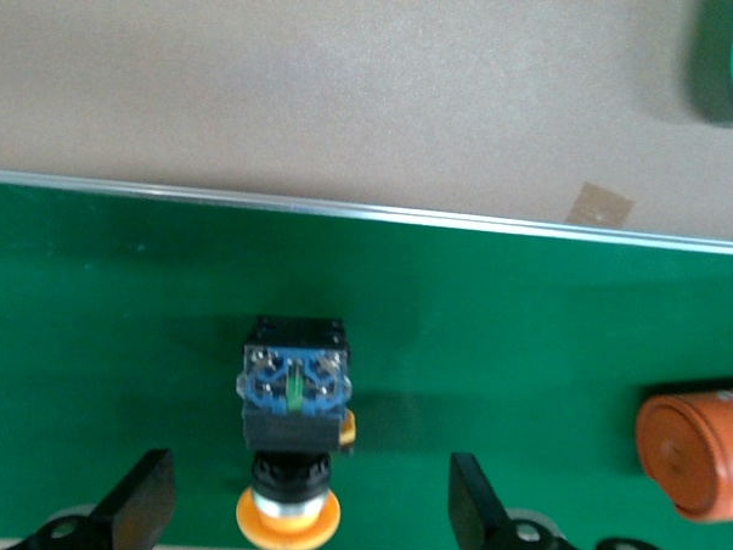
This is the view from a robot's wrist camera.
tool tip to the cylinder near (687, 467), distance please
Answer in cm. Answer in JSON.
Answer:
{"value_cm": 14.0}
